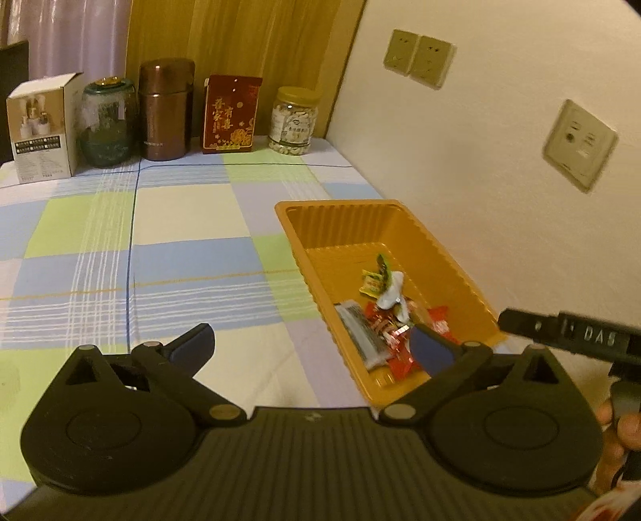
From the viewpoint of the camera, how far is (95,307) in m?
0.273

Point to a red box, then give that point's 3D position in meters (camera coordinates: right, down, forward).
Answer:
(230,114), at (-0.157, -0.271, 0.528)

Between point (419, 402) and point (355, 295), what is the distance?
12.57 inches

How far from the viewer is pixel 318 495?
0.038 metres

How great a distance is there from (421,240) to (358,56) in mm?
476

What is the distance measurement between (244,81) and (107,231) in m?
0.360

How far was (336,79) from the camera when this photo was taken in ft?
2.133

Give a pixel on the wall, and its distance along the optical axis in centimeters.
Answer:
(481,140), 37.2 centimeters

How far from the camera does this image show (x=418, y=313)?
33.2cm

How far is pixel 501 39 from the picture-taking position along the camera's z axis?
0.938 ft

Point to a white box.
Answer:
(42, 128)

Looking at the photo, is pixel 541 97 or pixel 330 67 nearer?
pixel 541 97

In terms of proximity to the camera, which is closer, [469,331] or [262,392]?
[262,392]

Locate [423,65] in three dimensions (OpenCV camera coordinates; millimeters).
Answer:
(199, -333, 431)

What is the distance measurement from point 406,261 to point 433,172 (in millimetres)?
167

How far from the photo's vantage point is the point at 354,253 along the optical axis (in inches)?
17.25

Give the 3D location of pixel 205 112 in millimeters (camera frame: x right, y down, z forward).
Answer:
(-201, -268, 500)

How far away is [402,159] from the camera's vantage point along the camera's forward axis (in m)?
0.533

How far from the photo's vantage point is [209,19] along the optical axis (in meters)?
0.439

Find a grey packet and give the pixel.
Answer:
(361, 335)

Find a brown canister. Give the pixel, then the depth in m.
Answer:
(166, 108), 0.460 m

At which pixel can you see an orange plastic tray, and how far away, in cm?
[401, 225], 44.6 cm
